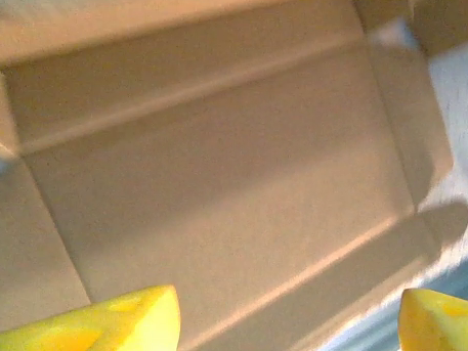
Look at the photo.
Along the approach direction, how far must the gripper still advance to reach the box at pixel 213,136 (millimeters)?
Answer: 188 millimeters.
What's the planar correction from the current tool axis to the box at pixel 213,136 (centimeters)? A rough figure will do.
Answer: Shift 5 centimeters to the left and 4 centimeters down.
